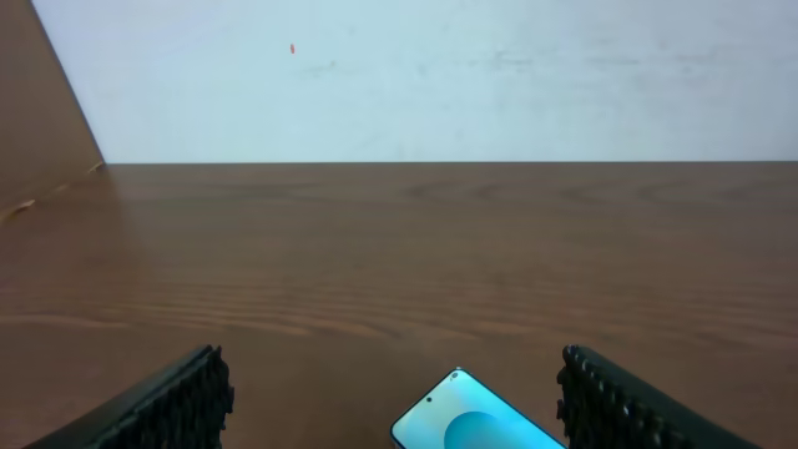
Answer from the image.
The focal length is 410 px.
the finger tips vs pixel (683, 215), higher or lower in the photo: Lower.
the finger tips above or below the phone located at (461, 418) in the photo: Above.
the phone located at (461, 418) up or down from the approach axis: Down.
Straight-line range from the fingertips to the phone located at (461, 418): 18 cm.
